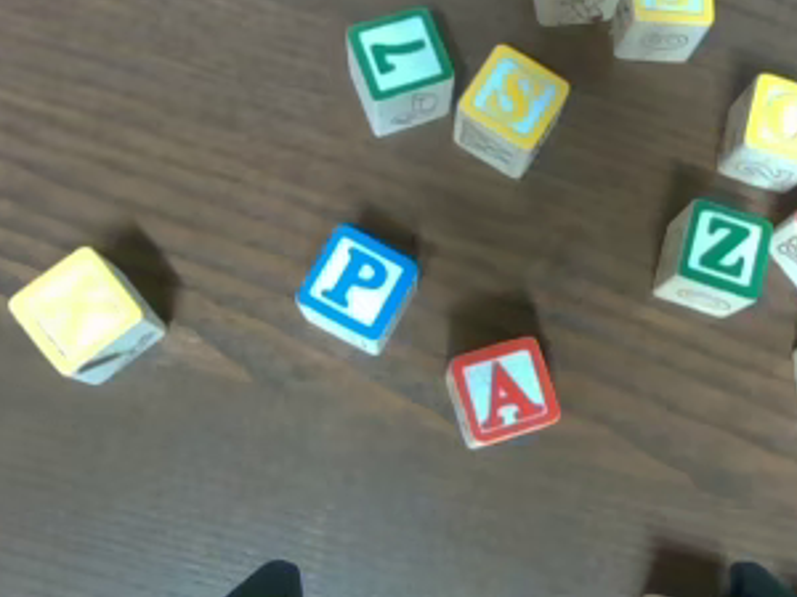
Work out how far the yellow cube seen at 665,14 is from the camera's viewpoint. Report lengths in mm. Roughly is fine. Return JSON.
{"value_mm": 311}
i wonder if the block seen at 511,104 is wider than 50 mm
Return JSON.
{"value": false}
